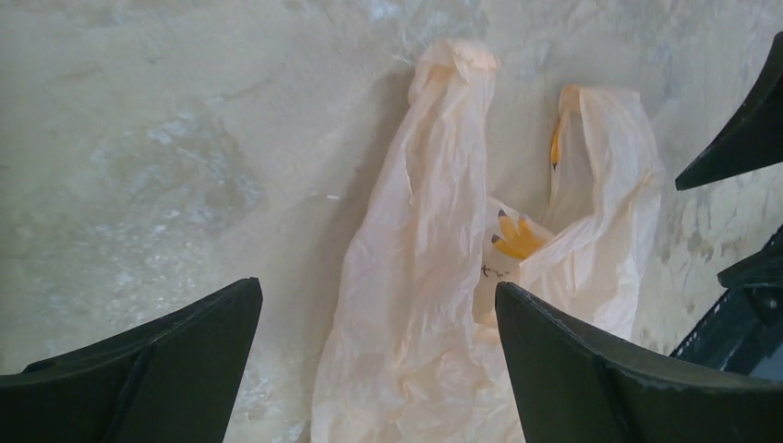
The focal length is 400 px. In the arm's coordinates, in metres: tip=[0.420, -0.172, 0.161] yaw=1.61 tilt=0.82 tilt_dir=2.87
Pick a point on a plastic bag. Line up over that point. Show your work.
Plastic bag: at (415, 385)
Where the gripper would land: (321, 243)
Offset right in the image ≈ 0.054 m
Offset up in the image ≈ -0.089 m
Image right, in the arm's axes = (cos(yaw), sin(yaw)) = (cos(1.61), sin(1.61)) = (-0.039, 0.999)
Image up, in the arm's axes = (-sin(yaw), cos(yaw)) = (-0.999, -0.039)
Move = offset right * image right + offset up * image up = 0.054 * (-0.039, 0.999) + (-0.089) * (-0.999, -0.039) = (0.087, 0.057) m
Goal = tip + move = (0.420, -0.172) + (0.087, 0.057) = (0.507, -0.115) m
Length of the move = sqrt(0.087^2 + 0.057^2) = 0.104 m
Lined up to begin with (within 0.02 m)? 0.104 >= 0.02, so no
